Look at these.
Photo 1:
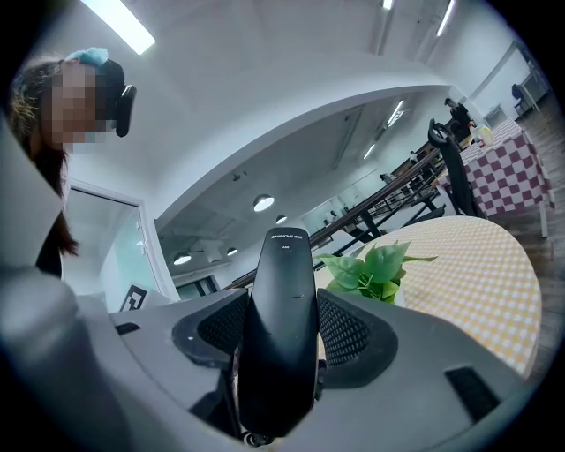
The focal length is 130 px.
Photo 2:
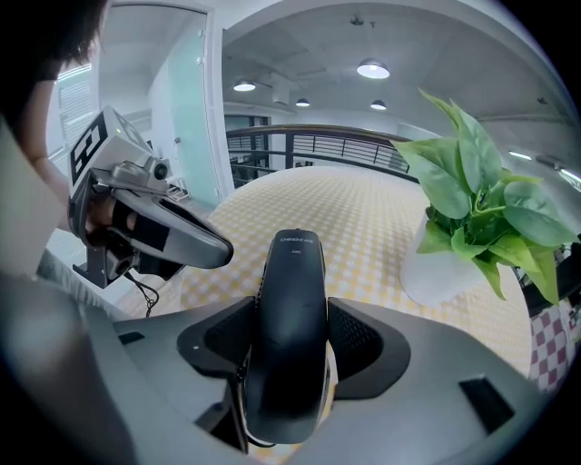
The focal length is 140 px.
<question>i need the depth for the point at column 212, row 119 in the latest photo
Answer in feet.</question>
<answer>3.2</answer>
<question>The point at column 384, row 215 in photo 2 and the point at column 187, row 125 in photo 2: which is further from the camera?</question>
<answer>point at column 187, row 125 in photo 2</answer>
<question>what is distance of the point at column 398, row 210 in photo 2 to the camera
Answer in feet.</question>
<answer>1.0</answer>
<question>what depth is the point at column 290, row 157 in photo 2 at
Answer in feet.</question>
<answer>3.6</answer>
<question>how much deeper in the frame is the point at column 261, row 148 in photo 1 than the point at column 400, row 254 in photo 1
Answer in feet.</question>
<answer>4.1</answer>
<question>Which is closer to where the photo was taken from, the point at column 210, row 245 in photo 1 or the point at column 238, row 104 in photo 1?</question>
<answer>point at column 238, row 104 in photo 1</answer>
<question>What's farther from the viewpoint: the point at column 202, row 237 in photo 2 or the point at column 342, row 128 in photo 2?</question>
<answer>point at column 342, row 128 in photo 2</answer>
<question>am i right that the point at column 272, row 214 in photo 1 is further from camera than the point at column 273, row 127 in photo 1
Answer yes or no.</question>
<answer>yes</answer>
